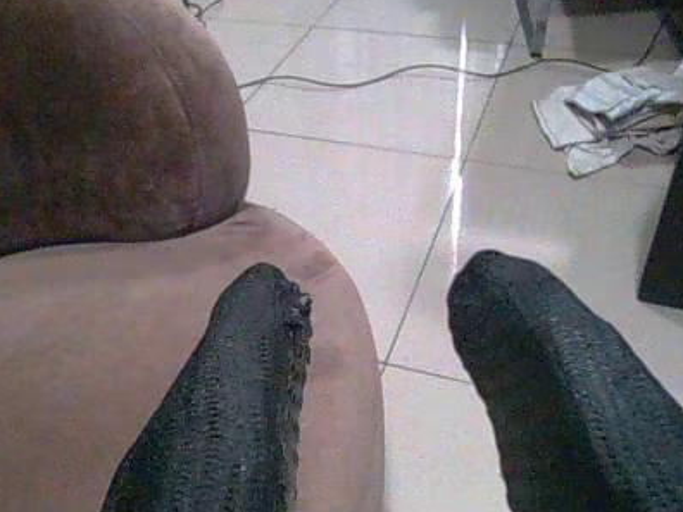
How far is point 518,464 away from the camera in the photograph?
79mm

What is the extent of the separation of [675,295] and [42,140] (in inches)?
34.66

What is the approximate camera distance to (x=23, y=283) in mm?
653

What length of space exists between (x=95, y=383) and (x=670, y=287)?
2.719 ft

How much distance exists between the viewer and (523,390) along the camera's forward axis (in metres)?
0.077

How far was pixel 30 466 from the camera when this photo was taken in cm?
48.9

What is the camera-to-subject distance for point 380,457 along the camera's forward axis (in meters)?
0.544

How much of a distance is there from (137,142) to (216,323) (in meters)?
0.576

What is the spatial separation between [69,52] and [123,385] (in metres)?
0.287

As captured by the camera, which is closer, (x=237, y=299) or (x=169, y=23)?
(x=237, y=299)

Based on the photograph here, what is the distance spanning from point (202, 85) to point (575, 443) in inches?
23.59

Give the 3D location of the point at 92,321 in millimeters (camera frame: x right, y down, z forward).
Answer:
(-220, 58, 608)

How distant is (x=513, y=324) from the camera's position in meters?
0.082

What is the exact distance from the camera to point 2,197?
651 mm

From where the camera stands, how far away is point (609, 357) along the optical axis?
7.0 cm

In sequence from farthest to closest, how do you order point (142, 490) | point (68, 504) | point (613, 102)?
1. point (613, 102)
2. point (68, 504)
3. point (142, 490)

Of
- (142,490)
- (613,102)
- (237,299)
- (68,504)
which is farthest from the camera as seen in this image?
(613,102)

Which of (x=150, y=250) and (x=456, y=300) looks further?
(x=150, y=250)

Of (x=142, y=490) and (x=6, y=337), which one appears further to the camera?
(x=6, y=337)

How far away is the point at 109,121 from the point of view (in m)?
0.614

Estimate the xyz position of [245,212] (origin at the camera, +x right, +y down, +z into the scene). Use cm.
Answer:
(-10.0, -4.5, 72.3)

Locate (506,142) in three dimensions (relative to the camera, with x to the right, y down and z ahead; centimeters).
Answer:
(32.2, -22.4, 136.1)

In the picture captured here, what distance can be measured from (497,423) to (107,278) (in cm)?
61.1
